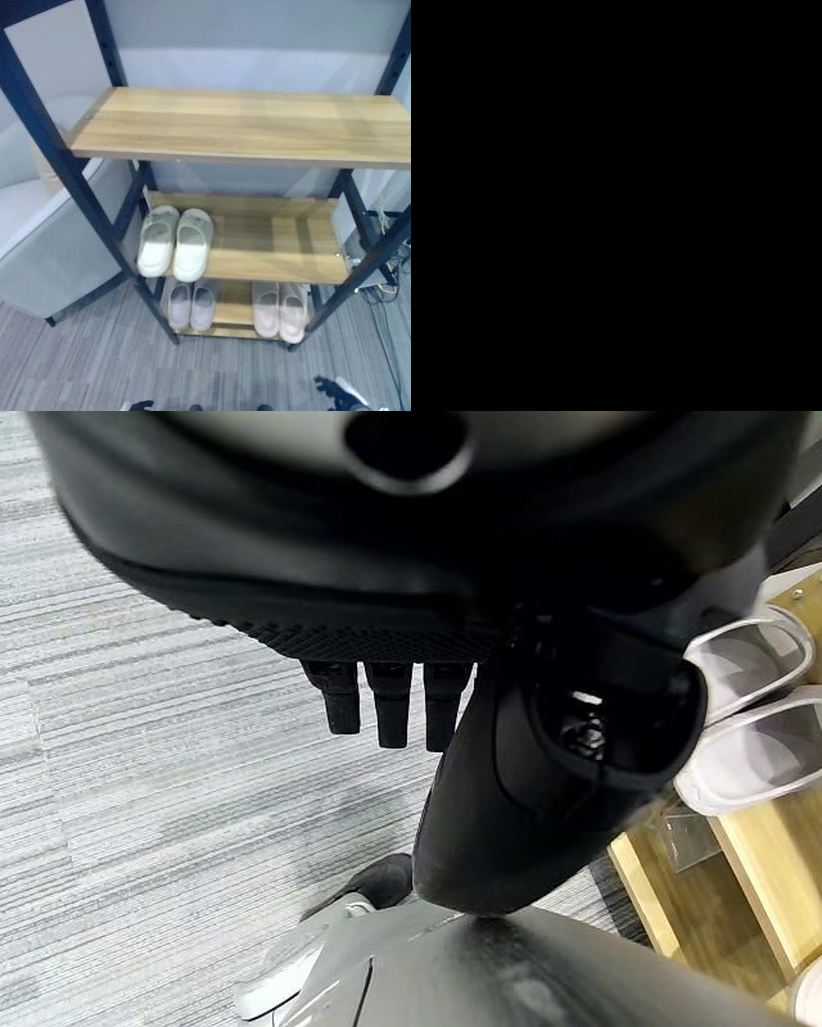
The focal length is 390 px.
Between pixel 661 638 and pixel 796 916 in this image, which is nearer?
pixel 661 638

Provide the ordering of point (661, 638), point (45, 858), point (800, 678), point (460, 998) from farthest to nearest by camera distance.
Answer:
point (45, 858)
point (800, 678)
point (460, 998)
point (661, 638)

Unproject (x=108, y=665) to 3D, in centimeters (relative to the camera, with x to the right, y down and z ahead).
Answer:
(-43.4, -9.1, 52.7)

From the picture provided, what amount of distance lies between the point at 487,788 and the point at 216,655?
60.2 centimetres

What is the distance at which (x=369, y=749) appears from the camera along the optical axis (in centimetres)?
58.6

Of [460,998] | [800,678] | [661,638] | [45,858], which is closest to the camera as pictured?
[661,638]

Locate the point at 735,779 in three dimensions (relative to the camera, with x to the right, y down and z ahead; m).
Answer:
(0.250, 0.037, 0.320)

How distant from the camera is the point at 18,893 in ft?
1.551

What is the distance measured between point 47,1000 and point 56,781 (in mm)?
267

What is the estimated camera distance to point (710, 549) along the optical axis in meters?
0.047

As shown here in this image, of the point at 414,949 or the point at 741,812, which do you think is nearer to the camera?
the point at 414,949

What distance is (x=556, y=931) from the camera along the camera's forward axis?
0.259 ft

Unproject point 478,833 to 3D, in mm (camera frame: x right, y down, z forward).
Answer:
(8, 17, 66)

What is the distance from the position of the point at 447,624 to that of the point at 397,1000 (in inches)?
2.97

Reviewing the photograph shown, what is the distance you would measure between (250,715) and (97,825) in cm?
23.2

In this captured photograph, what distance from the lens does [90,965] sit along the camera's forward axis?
0.480 m

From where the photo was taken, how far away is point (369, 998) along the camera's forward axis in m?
0.088

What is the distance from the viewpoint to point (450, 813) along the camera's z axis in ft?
0.231

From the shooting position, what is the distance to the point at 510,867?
0.218 feet

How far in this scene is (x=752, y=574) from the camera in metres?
0.057

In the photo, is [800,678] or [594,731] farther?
[800,678]

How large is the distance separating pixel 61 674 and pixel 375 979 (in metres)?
0.648

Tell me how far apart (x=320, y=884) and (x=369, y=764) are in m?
0.179
